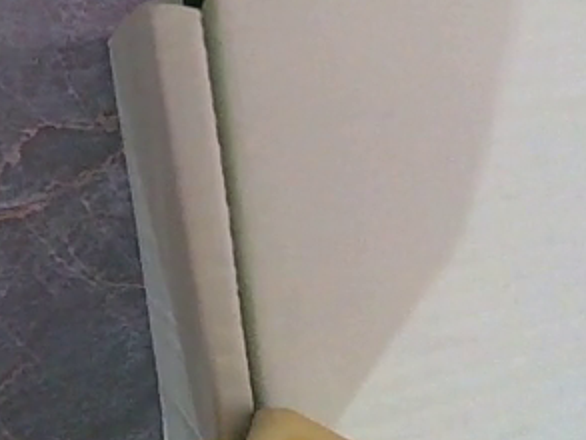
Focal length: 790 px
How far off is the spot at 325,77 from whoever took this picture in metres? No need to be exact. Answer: 0.10m
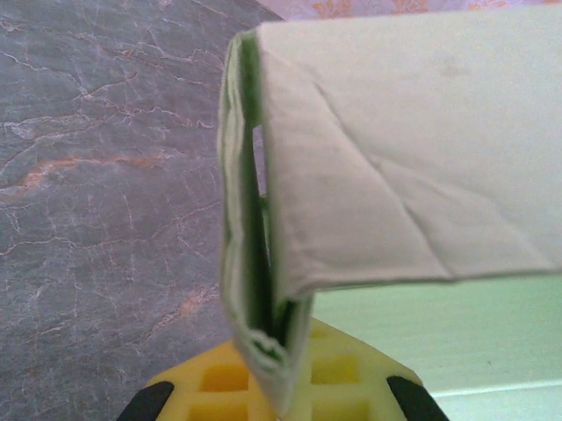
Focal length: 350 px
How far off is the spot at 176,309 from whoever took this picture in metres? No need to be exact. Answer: 0.21m
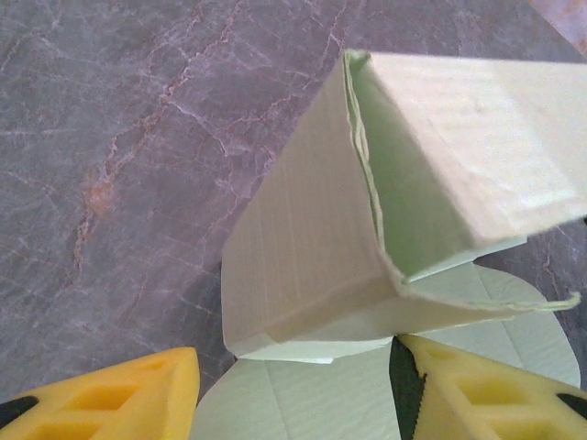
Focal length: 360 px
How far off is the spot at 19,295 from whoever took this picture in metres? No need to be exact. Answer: 0.12m
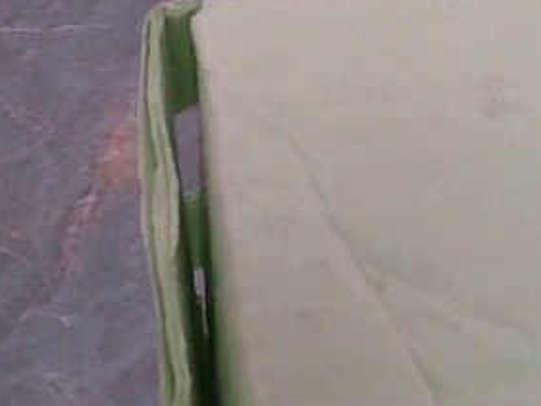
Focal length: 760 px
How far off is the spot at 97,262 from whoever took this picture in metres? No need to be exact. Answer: 0.16m
